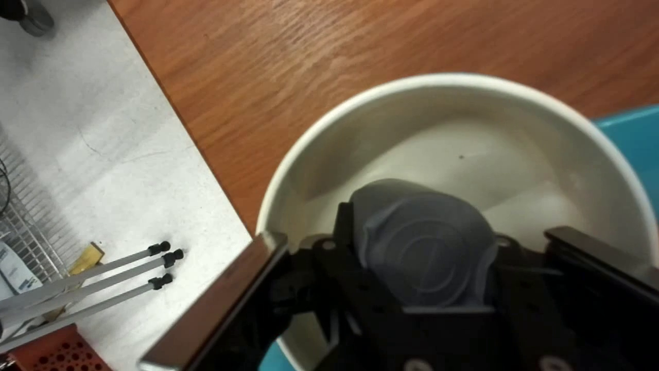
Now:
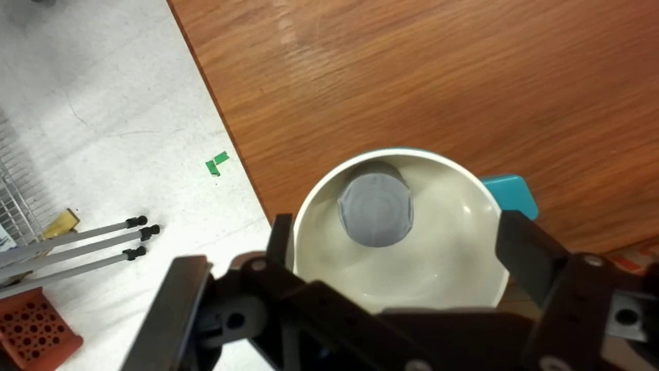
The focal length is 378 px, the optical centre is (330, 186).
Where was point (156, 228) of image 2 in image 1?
[180, 252]
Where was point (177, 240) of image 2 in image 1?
[202, 263]
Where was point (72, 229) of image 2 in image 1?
[98, 262]
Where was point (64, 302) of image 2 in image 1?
[98, 338]
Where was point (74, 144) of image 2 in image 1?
[90, 175]
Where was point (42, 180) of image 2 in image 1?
[64, 215]
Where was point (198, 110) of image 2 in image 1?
hidden
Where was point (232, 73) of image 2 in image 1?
[163, 16]
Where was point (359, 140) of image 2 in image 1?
[358, 86]
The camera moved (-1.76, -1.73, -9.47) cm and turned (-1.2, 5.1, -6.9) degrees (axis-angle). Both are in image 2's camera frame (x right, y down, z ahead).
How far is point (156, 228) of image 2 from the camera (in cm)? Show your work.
Match in image 1: (180, 252)
Lens distortion: small
Corrected for the turn = (180, 252) rotated by (1.2, -5.1, 6.9) degrees = (133, 225)
Disparity in x = 133 - 156 = -23 px
Pixels from centre = 133 - 330 = -197 px
Depth = (focal length * move right - pixels from centre * move ahead) / disparity = (378 * (-1.76) - (-197) * (-9.47)) / (-23) = (-665.28 - 1865.59) / (-23) = -2530.87 / (-23) = 110.0 cm
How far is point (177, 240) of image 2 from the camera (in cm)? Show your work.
Match in image 1: (202, 263)
Lens distortion: small
Corrected for the turn = (202, 263) rotated by (1.2, -5.1, 6.9) degrees = (156, 239)
Disparity in x = 156 - 177 = -21 px
Pixels from centre = 156 - 330 = -174 px
Depth = (focal length * move right - pixels from centre * move ahead) / disparity = (378 * (-1.76) - (-174) * (-9.47)) / (-21) = (-665.28 - 1647.78) / (-21) = -2313.06 / (-21) = 110.1 cm
